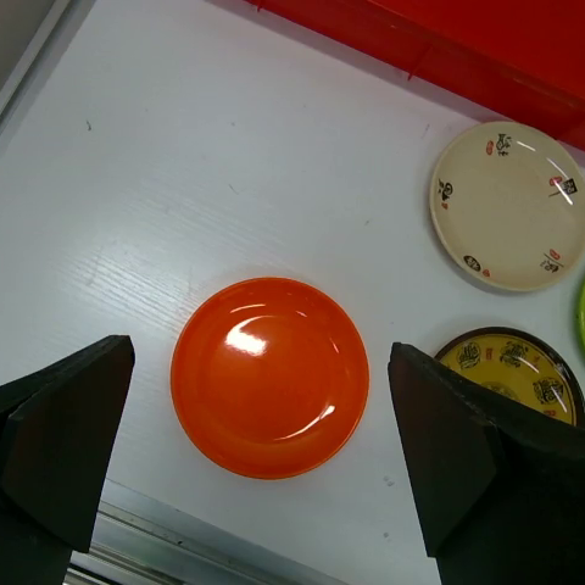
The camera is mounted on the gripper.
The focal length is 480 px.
Question: Am I right that the orange plate at (x=269, y=366) is wider than 10 cm?
Answer: yes

Question: What distance is the cream plate at (x=511, y=204) from the camera at? [centimetres]
Answer: 42.1

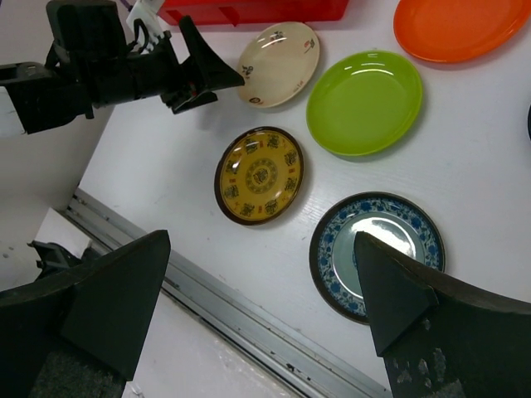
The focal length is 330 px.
Question: Am I right that the cream plate at (x=277, y=64) is wider than 6.1 cm?
Answer: yes

Question: What distance is the blue-patterned plate at (x=390, y=217) from the camera at? [centimetres]
Answer: 37.9

